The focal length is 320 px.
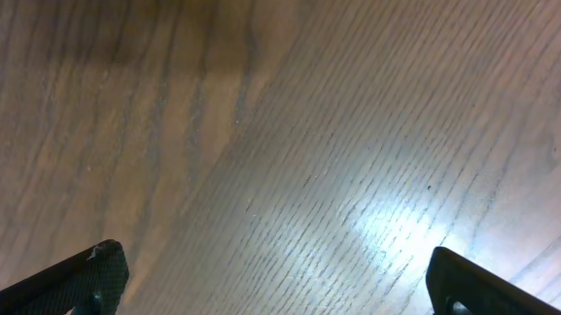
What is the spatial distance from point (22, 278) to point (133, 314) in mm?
73

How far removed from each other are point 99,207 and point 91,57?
0.285ft

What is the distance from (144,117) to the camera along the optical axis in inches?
6.87

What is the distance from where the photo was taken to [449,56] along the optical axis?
6.97 inches

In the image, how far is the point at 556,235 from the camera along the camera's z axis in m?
0.212

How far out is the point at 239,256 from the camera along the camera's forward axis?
20.1cm

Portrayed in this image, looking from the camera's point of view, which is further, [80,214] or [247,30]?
[80,214]

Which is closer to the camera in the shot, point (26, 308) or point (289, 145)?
point (26, 308)

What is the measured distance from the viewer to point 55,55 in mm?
163

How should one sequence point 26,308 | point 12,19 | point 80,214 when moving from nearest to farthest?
point 26,308
point 12,19
point 80,214

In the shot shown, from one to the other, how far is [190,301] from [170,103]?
0.131m

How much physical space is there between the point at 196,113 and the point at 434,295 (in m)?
0.140

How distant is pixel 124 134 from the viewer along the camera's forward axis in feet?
0.578

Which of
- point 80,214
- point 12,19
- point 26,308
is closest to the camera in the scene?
point 26,308

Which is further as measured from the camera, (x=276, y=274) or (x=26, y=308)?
(x=276, y=274)

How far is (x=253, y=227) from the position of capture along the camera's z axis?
0.645ft

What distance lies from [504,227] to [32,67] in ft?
0.974

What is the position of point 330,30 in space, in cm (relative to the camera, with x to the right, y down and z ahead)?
(2.7, -6.8, 16.9)

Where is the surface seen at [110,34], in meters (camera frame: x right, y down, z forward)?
(-0.090, -0.065, 0.162)

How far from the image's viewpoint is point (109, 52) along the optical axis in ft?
0.539

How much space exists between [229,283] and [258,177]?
0.248ft

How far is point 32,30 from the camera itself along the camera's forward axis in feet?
0.521

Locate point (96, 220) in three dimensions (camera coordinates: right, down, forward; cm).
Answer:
(-11.2, 3.8, 18.9)
